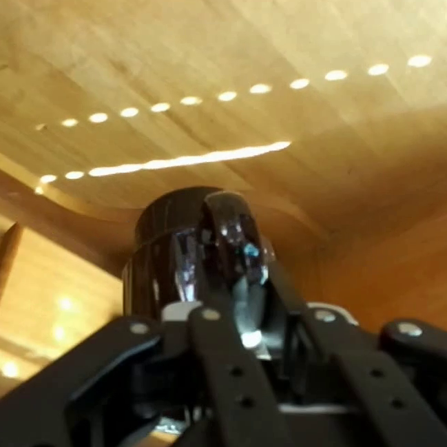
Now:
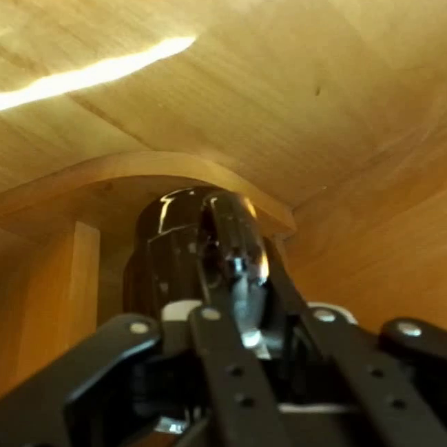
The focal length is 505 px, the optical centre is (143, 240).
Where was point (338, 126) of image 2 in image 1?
[359, 190]
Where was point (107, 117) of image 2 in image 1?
[238, 173]
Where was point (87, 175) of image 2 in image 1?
hidden
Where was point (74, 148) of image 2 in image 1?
[217, 185]
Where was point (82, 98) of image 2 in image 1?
[228, 163]
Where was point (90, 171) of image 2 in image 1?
hidden
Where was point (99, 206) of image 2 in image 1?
hidden
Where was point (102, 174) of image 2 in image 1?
hidden
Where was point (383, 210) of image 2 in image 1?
[379, 237]
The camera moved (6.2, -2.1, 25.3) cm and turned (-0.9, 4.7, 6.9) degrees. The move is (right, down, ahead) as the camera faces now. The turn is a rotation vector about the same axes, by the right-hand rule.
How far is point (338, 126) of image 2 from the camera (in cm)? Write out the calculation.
Same point in image 1: (359, 190)
Lens distortion: small
Corrected for the turn = (359, 190) rotated by (0.9, -4.7, -6.9) degrees = (304, 161)
Parallax in y = 161 − 126 = 35 px
Pixels from centre = 161 − 240 = -79 px
Depth = (focal length × move down − pixels from centre × move ahead) ÷ parallax = (505 × (-2.1) − (-79) × 25.3) ÷ 35 = (-1060.5 − (-1998.7)) ÷ 35 = 938.2 ÷ 35 = 26.8 cm
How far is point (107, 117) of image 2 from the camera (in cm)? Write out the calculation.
Same point in image 1: (238, 173)
Lens distortion: small
Corrected for the turn = (238, 173) rotated by (0.9, -4.7, -6.9) degrees = (187, 157)
Parallax in x = 187 − 107 = 80 px
Pixels from centre = 187 − 143 = 44 px
Depth = (focal length × move right − pixels from centre × move ahead) ÷ parallax = (505 × 6.2 − 44 × 25.3) ÷ 80 = (3131 − 1113.2) ÷ 80 = 2017.8 ÷ 80 = 25.2 cm
